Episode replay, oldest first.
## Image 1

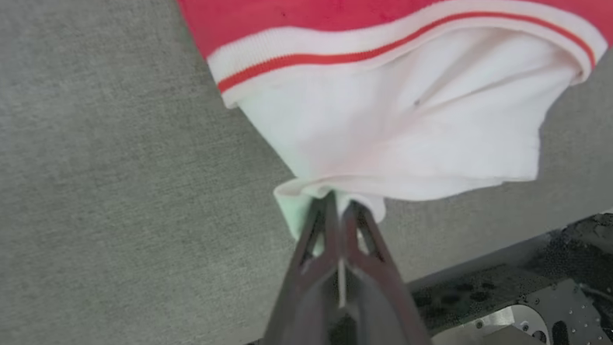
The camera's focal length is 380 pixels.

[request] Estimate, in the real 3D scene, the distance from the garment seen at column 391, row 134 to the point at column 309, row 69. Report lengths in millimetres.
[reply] 41
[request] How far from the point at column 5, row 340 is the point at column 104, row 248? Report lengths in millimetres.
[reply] 60
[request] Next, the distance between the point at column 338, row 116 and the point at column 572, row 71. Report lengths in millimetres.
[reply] 107
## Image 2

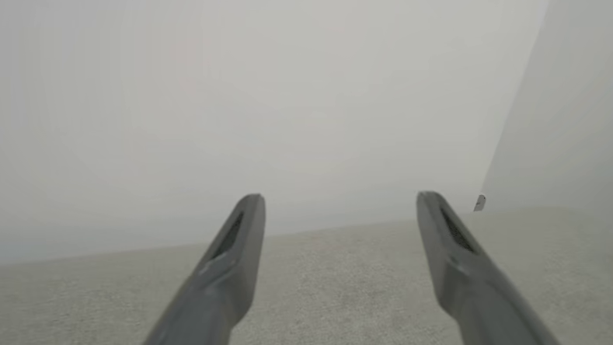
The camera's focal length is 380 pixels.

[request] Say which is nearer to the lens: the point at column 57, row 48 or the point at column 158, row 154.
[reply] point at column 57, row 48
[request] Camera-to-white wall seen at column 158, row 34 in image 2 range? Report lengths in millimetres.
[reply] 394
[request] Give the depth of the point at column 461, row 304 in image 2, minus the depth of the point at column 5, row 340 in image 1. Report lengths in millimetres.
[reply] -100
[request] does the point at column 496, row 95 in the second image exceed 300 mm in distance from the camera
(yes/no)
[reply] yes
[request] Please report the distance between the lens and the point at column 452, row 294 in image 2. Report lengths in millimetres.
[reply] 79
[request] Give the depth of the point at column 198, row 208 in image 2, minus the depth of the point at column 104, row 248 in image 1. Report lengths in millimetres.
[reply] 333
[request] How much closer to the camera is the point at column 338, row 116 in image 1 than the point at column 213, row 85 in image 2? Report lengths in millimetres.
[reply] 290
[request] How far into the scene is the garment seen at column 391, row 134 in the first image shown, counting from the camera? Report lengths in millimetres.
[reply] 149
